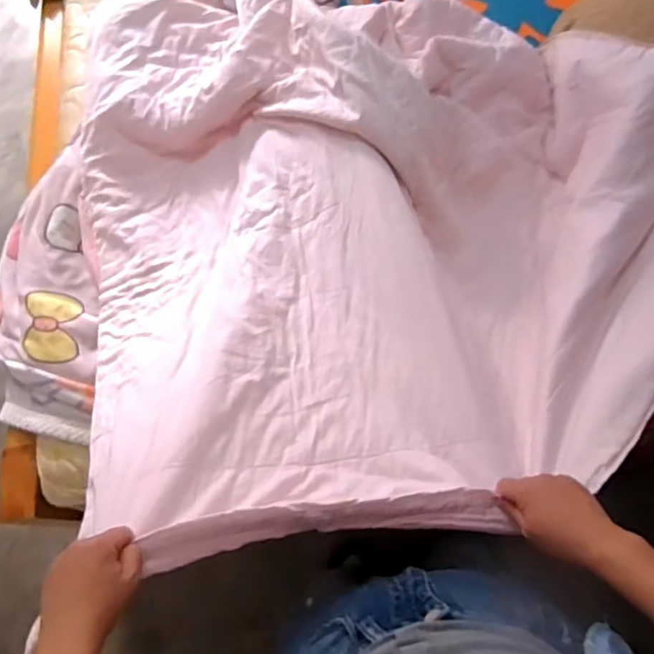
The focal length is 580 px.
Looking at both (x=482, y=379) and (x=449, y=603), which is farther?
(x=482, y=379)

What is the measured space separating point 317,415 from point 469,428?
186 mm

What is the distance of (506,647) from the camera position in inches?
16.85

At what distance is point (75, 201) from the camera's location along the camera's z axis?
1046mm

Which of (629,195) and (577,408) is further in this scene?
(629,195)

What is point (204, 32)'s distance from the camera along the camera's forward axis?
3.569 ft

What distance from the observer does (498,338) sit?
86.8 centimetres

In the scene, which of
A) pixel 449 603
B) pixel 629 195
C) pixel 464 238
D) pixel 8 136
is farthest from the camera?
pixel 8 136

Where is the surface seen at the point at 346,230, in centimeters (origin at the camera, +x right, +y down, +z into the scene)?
(2.9, -14.4, 85.6)

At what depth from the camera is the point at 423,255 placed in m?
0.81

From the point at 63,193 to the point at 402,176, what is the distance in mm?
624

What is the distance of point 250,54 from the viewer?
97.4cm

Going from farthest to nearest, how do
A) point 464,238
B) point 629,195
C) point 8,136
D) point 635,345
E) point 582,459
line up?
point 8,136, point 464,238, point 629,195, point 635,345, point 582,459

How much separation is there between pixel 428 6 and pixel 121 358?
85.9 cm

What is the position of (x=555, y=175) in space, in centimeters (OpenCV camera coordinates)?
(42.2, -28.2, 107.2)

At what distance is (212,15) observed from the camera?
1097 mm

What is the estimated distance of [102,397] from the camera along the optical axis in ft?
2.77

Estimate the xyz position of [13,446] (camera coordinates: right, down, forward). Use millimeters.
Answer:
(-541, 206, 991)

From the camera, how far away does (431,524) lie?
0.60 metres

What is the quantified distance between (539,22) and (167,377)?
1080mm

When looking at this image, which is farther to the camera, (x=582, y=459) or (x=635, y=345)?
(x=635, y=345)

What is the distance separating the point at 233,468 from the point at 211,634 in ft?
2.72

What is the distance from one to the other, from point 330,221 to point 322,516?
17.77 inches
